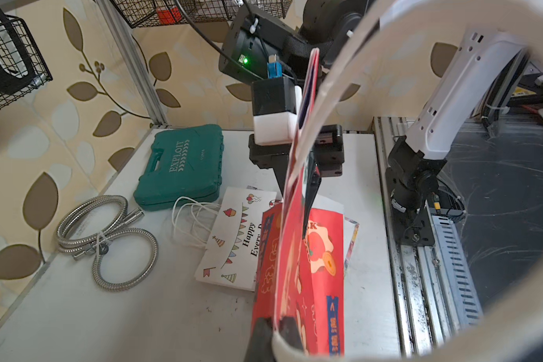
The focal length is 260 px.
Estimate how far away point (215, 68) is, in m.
0.79
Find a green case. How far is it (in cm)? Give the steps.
Position in the image: (183, 169)
Endpoints: (143, 173), (221, 161)
Size in the image = sqrt((221 - 143)^2 + (173 - 161)^2) = 79 px
Physical size ≈ 18.9 cm
Depth = focal length * physical size / size in the image = 260 * 18.9 / 79 = 62.2 cm
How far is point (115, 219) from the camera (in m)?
0.58
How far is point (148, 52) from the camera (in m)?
0.79
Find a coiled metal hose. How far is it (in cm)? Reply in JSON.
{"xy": [78, 247], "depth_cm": 55.6}
